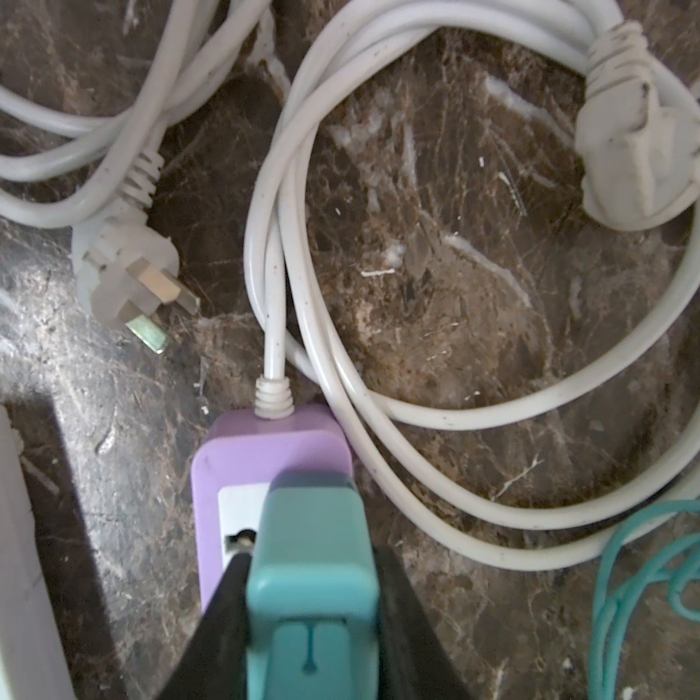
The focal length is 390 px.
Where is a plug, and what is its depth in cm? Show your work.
Pixel: (646, 149)
Edges: (587, 80), (679, 213)
Size in pixels = √((679 - 587)² + (213 - 80)²) = 162 px
Real size ≈ 4.8 cm
Distance = focal length × real size / size in pixels = 390 × 4.8 / 162 = 11.6 cm
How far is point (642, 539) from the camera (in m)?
0.16
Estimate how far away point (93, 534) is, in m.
0.15
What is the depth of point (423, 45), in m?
0.14
